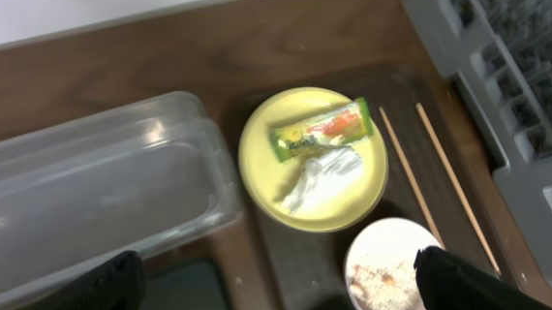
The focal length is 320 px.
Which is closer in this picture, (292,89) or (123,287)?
(123,287)

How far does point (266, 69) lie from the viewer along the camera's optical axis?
44.5 centimetres

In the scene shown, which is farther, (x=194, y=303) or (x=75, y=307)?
(x=194, y=303)

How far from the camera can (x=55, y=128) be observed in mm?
392

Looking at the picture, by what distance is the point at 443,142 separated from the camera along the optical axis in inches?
17.18

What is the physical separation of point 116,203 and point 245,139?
0.171m

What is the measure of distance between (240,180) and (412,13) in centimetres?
37.5

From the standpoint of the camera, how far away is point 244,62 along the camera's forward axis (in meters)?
0.445

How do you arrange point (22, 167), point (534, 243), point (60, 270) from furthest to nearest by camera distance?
point (534, 243)
point (22, 167)
point (60, 270)

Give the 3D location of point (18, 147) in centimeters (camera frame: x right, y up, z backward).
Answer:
(-31.4, 0.9, -38.2)

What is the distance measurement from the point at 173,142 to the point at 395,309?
0.328 metres

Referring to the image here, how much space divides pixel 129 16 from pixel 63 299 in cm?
47.1

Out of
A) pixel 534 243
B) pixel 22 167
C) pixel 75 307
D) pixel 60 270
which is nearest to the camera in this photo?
pixel 75 307

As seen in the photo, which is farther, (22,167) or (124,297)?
(22,167)

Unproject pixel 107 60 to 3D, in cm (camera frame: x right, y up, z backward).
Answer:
(-23.0, 12.8, -42.5)

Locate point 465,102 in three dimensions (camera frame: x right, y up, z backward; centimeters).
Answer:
(27.5, 7.7, -45.3)

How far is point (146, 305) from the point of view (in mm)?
347

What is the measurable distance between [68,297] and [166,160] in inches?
13.35

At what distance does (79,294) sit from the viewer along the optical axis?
0.229 ft

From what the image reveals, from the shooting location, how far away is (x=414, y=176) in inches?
16.57

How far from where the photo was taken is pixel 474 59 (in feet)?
1.352

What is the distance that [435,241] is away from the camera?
1.156ft

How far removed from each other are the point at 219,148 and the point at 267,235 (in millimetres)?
124
